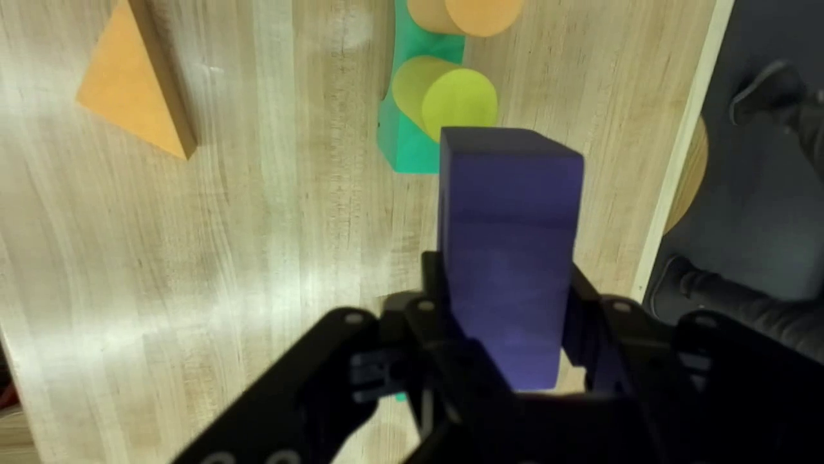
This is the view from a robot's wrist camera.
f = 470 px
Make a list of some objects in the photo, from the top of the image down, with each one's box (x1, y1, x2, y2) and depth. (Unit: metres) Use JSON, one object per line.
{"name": "orange triangular block", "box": [77, 0, 196, 159], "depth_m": 0.293}
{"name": "green block", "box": [378, 0, 465, 174], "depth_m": 0.307}
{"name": "round wooden stool", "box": [664, 118, 708, 234], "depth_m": 0.880}

